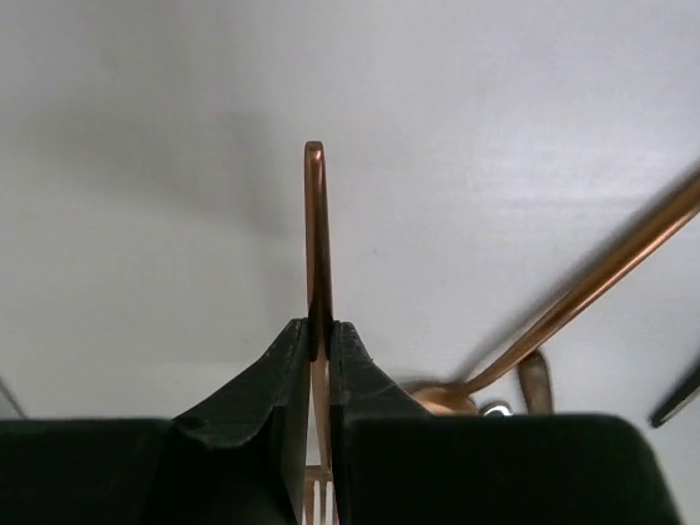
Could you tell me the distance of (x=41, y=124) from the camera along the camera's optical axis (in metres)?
0.155

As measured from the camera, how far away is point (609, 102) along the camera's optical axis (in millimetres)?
140

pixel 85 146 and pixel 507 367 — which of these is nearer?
pixel 85 146

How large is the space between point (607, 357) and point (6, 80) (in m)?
0.234

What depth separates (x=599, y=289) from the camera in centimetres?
17.2

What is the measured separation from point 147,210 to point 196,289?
37mm

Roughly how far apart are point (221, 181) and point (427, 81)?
0.073 metres

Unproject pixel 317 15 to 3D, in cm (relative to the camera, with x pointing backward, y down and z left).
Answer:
(-13.2, -6.6, 0.9)

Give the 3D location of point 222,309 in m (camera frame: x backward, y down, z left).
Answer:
(-0.196, 0.019, 0.052)

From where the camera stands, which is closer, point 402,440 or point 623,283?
point 402,440

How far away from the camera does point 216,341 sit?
20.7cm

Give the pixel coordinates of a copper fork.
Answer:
[315, 221]

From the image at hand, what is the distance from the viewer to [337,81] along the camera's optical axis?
0.141m

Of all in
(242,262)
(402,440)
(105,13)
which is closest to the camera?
(402,440)

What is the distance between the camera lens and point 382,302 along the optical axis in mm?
188

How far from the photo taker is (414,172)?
156 mm

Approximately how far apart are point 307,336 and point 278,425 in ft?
0.196

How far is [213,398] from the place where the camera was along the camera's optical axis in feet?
0.281
